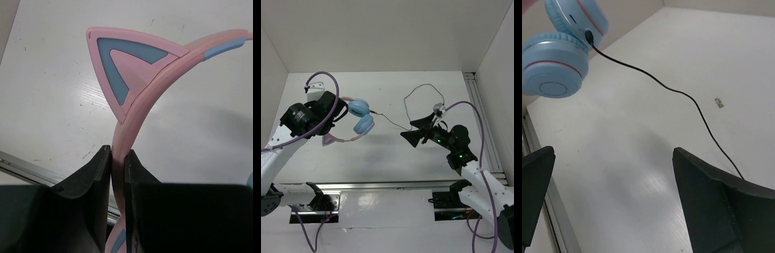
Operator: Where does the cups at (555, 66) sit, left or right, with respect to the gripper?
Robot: left
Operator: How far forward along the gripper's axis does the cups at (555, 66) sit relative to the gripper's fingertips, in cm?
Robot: 11.4 centimetres
